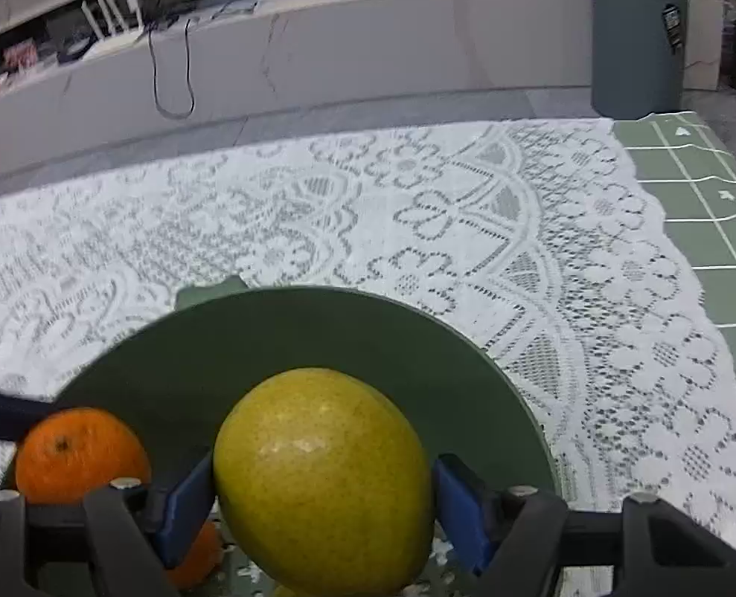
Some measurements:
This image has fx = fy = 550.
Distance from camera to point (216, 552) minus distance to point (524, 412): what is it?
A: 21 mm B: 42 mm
B: 42 mm
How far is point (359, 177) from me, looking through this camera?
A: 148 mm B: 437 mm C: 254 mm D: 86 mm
B: 437 mm
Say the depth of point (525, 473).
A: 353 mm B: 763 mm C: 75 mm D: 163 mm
D: 163 mm
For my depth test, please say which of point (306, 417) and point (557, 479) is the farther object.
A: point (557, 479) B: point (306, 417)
A: point (557, 479)
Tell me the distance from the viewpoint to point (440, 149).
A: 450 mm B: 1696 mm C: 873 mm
A: 450 mm
